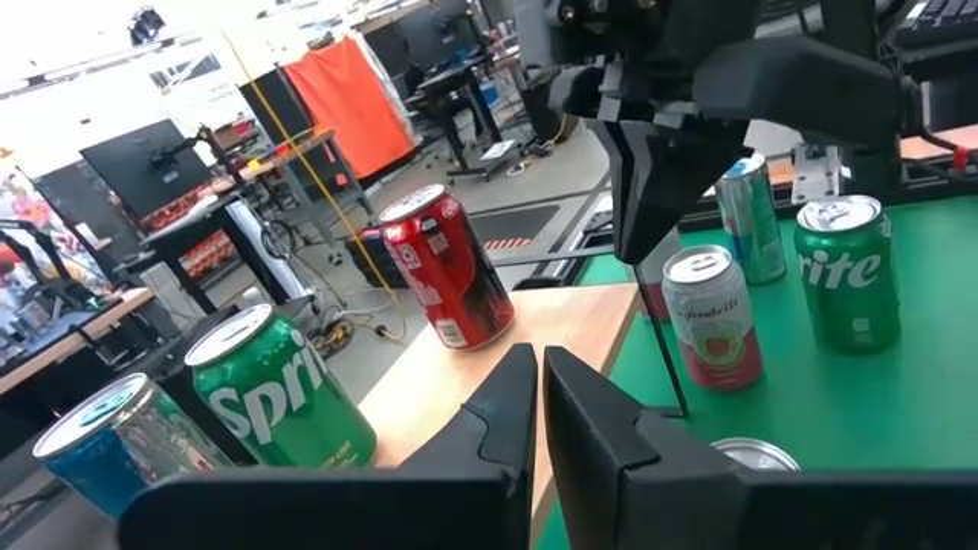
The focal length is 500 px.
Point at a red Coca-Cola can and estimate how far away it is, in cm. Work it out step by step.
Location: (436, 251)
Endpoints: (411, 288), (483, 250)
Span in pixels = √((483 - 411)² + (288 - 250)²) = 81 px
Real span ≈ 6.4 cm
Distance from the camera = focal length × real span / span in pixels = 500 × 6.4 / 81 = 39.5 cm
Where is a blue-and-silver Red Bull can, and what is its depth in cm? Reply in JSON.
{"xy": [744, 199], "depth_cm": 50.4}
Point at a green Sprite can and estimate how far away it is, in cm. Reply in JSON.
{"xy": [266, 384], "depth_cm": 27.3}
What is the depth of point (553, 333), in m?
0.37
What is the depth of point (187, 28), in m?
4.65
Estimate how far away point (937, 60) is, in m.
0.72
